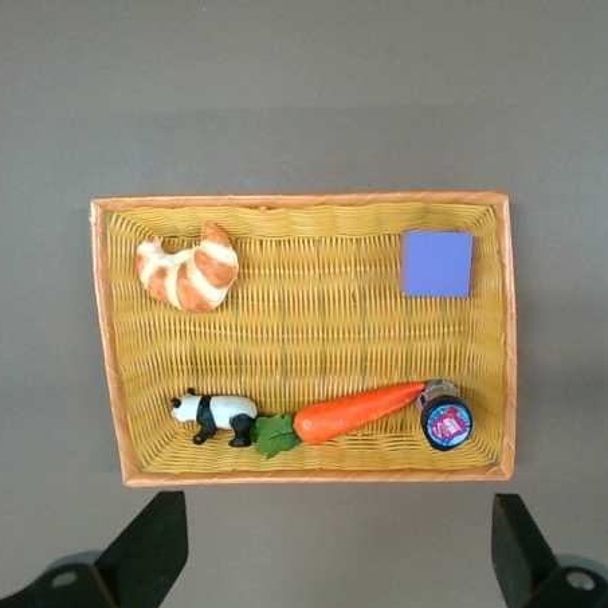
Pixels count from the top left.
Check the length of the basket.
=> About 0.40 m.
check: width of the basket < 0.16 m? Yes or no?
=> No.
